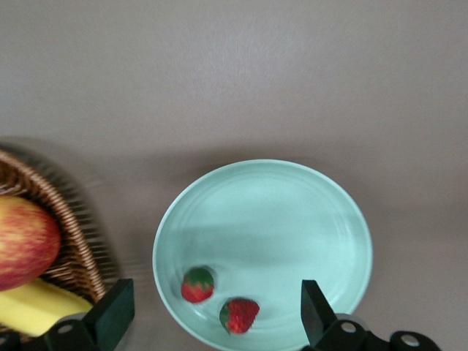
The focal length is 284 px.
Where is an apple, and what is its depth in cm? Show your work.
Pixel: (22, 241)
Opposite edges: (30, 202), (30, 279)
Span in the image = 279 - 202 = 77 px
True span ~ 6.1 cm
Distance = focal length * true span / span in the image = 284 * 6.1 / 77 = 22.5 cm
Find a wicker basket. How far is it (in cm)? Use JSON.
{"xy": [69, 241], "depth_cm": 25.4}
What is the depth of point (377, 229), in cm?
27.7
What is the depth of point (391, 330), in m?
0.31
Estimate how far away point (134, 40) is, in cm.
23.4
